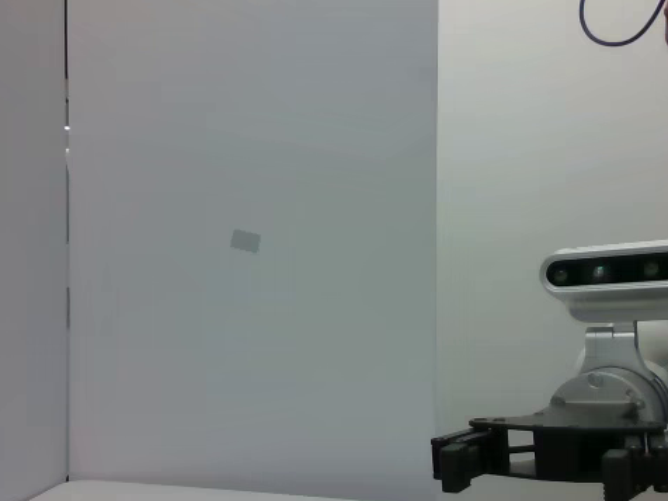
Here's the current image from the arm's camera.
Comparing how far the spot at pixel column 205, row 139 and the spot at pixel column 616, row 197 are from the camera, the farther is the spot at pixel column 616, row 197.
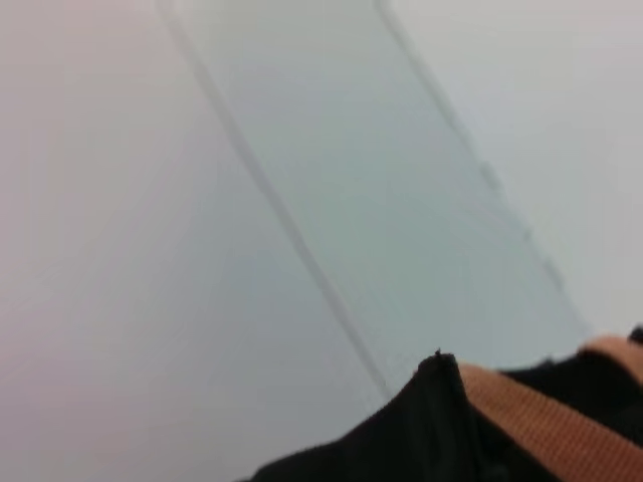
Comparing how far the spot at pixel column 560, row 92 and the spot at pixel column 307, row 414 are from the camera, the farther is the spot at pixel column 560, row 92.
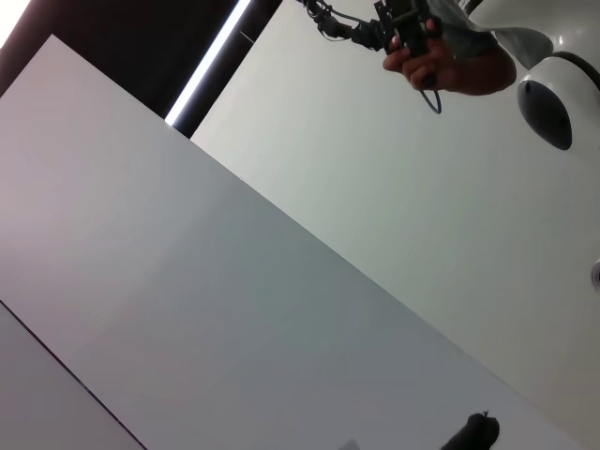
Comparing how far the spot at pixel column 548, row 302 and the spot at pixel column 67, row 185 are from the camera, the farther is the spot at pixel column 548, row 302.
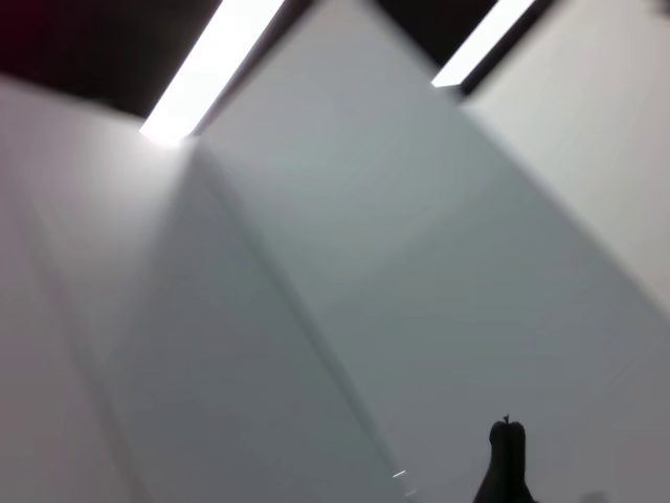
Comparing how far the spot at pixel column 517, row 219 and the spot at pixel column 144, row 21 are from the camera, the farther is the spot at pixel column 144, row 21.
